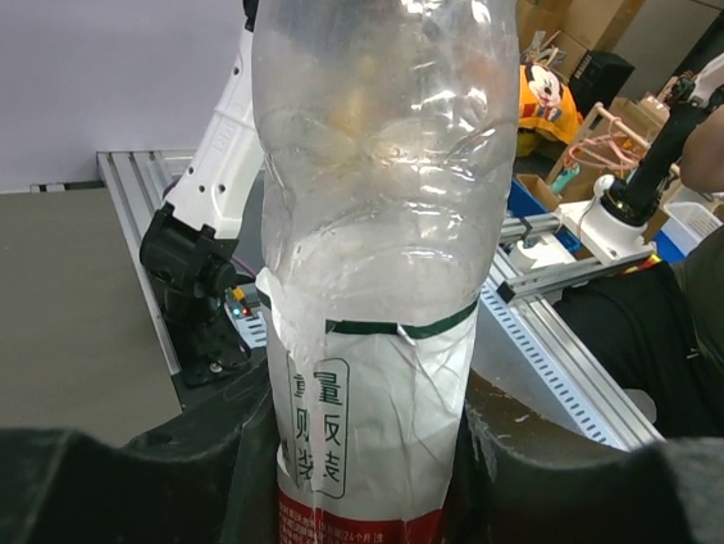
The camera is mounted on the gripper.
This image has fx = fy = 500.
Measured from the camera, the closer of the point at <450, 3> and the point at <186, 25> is the point at <450, 3>.
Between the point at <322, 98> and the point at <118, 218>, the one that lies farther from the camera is the point at <118, 218>.
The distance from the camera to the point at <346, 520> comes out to 0.08 m.
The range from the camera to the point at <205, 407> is 0.09 m.
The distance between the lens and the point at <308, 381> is 0.08 m.
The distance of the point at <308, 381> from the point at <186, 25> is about 0.71 m.
